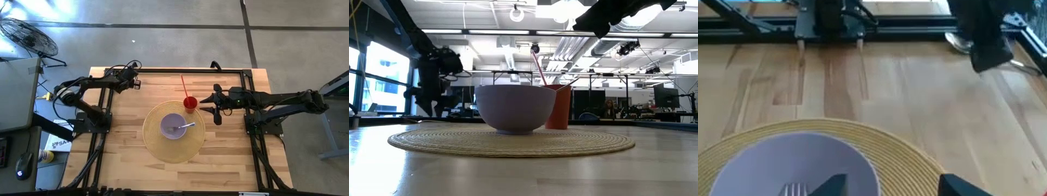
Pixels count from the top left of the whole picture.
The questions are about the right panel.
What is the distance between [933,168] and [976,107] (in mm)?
148

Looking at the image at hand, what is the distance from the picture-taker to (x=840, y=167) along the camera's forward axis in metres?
0.35

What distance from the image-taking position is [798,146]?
0.35 meters

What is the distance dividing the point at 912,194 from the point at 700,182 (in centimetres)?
23.9

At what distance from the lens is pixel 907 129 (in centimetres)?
47.8

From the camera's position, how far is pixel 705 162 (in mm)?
409

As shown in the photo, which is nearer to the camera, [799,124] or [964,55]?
[799,124]

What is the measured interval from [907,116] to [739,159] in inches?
9.82

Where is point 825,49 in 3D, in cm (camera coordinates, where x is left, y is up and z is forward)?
(8.4, 8.5, 63.4)

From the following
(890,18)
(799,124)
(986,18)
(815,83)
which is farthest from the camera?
(890,18)

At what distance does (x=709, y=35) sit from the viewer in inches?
24.52

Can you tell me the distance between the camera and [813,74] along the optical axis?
0.57 m

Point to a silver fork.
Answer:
(792,195)

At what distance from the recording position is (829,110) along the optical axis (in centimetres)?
50.0

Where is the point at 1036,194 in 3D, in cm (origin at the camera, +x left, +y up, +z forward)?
(-18.8, -11.1, 39.9)

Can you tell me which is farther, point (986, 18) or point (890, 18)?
point (890, 18)

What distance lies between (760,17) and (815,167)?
0.44 m

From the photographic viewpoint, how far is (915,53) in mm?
634
